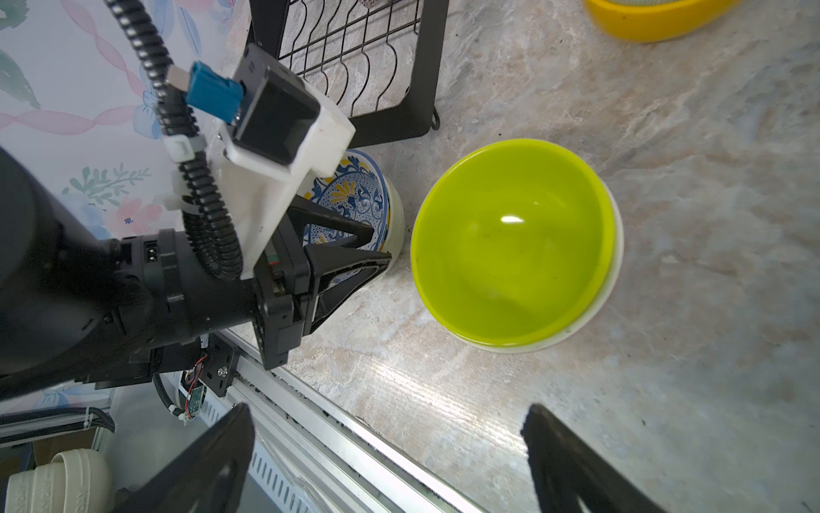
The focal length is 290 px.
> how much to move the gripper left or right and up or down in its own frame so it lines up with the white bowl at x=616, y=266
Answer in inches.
right 4.3, then up 0.8
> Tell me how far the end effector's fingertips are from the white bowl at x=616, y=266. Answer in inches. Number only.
5.0
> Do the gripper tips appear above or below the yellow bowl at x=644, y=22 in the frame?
below
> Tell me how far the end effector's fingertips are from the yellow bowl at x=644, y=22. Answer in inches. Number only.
10.2
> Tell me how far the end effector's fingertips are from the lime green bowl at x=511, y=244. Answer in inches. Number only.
6.0
